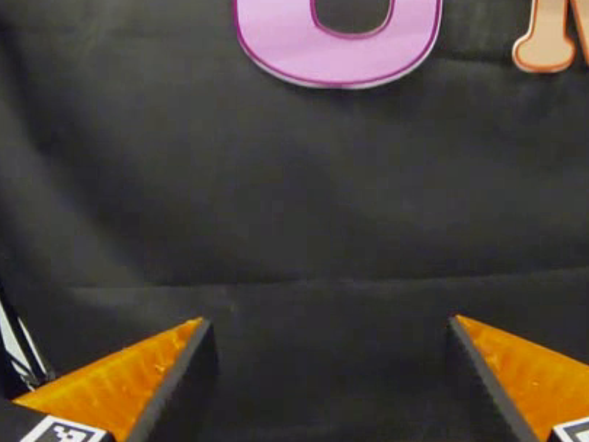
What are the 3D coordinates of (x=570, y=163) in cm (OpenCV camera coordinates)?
(39.6, -7.4, 58.2)

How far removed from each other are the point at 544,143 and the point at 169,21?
1.709 feet

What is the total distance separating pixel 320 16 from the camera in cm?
49.0

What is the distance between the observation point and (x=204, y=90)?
50.5cm

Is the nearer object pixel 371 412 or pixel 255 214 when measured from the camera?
pixel 255 214

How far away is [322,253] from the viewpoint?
0.610 meters

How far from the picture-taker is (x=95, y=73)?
46.9 cm

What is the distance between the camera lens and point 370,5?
1.591 ft

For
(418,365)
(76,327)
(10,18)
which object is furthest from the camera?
(418,365)

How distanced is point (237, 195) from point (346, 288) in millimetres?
211

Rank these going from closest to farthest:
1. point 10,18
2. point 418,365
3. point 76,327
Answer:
point 10,18 → point 76,327 → point 418,365

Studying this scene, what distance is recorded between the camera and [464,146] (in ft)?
1.840

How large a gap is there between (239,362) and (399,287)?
10.36 inches

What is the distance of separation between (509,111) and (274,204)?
0.333 metres

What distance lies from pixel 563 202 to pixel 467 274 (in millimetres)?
186

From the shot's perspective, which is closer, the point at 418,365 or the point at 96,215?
the point at 96,215

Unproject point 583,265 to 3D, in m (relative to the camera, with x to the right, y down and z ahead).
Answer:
(0.471, 0.112, 0.668)

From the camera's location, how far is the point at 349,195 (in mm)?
581

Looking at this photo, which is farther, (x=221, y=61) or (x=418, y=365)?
(x=418, y=365)

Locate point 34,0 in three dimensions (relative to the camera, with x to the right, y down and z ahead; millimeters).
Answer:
(-310, -262, 417)

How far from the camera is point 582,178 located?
59.4 cm

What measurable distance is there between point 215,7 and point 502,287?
23.64 inches

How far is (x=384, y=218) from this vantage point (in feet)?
1.960
